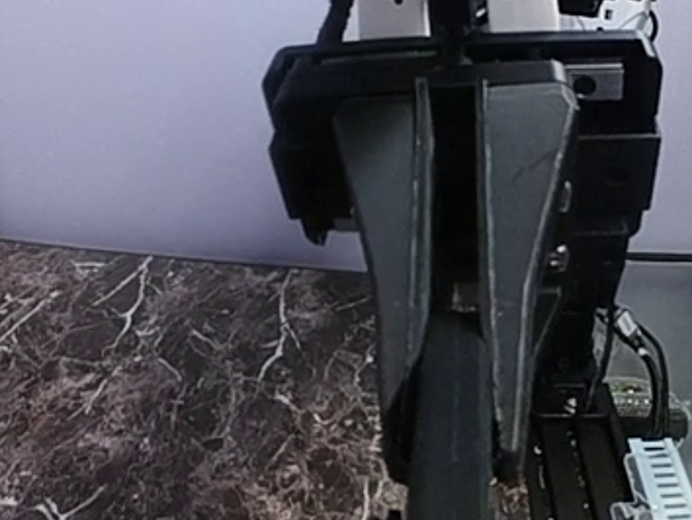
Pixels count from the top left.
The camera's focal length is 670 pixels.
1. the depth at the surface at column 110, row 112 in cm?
Around 79.7 cm.
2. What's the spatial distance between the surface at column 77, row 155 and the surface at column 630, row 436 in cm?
Around 72.6 cm.
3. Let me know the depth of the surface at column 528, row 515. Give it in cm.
Around 44.3 cm.
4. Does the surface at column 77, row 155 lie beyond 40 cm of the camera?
Yes.
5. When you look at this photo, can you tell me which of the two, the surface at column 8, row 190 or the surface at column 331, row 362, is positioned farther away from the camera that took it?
The surface at column 8, row 190.
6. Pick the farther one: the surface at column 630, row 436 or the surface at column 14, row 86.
The surface at column 14, row 86.
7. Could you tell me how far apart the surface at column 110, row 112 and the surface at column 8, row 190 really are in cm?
Around 22.0 cm.
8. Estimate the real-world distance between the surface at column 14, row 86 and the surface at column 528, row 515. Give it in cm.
Around 78.3 cm.
